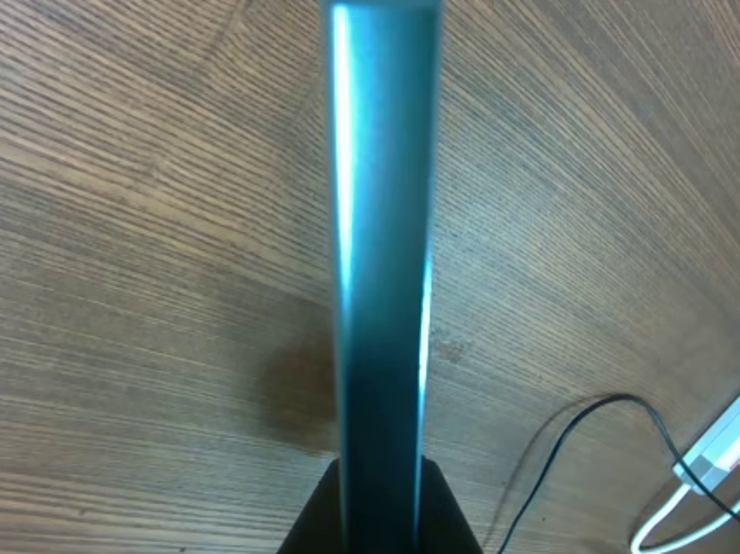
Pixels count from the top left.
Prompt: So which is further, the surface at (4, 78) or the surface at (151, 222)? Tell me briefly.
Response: Probably the surface at (151, 222).

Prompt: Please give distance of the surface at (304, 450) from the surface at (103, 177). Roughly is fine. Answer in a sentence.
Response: I get 0.17 m.

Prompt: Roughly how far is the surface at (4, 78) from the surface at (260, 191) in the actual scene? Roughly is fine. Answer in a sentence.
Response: I'd say 0.09 m.

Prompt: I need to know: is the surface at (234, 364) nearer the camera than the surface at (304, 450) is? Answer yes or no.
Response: Yes

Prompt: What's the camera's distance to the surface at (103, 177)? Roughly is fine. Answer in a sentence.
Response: I'd say 0.19 m.

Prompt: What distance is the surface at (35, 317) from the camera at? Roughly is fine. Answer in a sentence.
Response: The camera is 0.21 m from the surface at (35, 317).

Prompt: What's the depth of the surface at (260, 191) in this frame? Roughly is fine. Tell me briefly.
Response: 0.22 m.

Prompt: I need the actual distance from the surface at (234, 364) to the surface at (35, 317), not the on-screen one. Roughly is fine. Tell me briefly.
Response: 0.08 m

